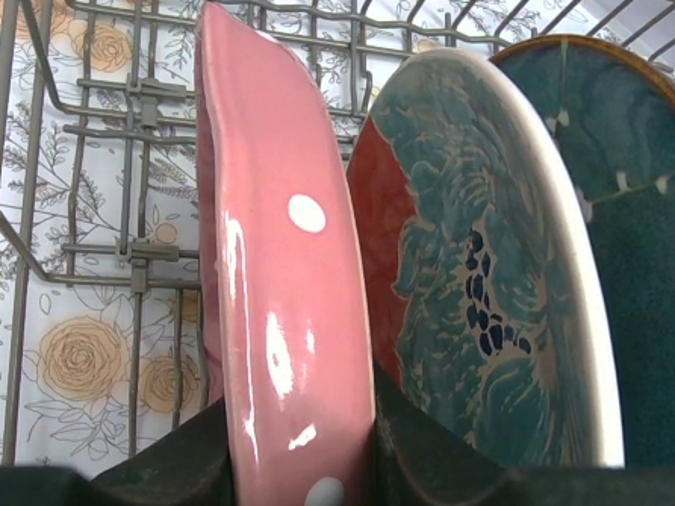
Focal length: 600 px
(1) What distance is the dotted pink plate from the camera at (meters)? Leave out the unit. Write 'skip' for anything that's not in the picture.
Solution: 0.09
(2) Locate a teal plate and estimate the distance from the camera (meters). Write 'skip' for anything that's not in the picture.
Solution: (651,224), 0.15 metres
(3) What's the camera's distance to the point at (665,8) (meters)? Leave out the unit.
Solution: 0.40
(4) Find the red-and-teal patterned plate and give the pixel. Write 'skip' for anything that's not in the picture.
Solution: (488,271)
